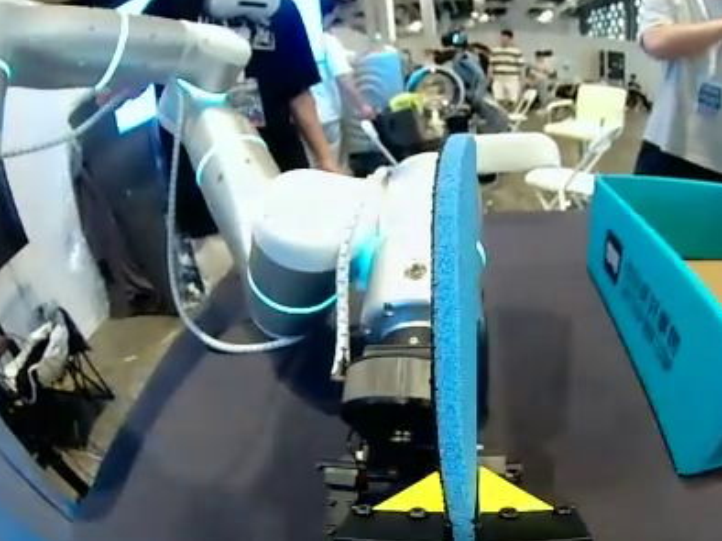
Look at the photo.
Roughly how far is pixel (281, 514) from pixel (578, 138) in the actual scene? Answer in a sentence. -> The segment joining pixel (281, 514) and pixel (578, 138) has a length of 2676 millimeters.
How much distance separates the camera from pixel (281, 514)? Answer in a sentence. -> From where the picture was taken, pixel (281, 514) is about 282 millimeters away.
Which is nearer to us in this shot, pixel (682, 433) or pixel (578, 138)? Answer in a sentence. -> Of the two, pixel (682, 433) and pixel (578, 138), the one nearest the camera is pixel (682, 433).
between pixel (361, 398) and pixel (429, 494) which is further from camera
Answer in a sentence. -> Between pixel (361, 398) and pixel (429, 494), the more distant from the lens is pixel (361, 398).
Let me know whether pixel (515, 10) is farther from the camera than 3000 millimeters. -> Yes.
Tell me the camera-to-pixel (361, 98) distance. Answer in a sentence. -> The range from the camera to pixel (361, 98) is 2638 millimeters.
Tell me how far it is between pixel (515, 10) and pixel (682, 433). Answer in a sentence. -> Pixel (515, 10) and pixel (682, 433) are 7535 millimeters apart.
